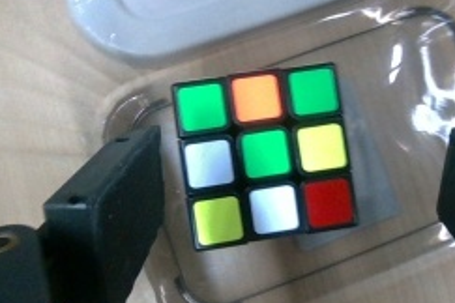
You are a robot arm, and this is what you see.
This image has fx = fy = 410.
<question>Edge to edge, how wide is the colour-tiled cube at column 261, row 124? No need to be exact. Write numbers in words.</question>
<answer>Five centimetres.</answer>
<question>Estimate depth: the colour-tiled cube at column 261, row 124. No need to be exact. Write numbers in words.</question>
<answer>Fourteen centimetres.</answer>
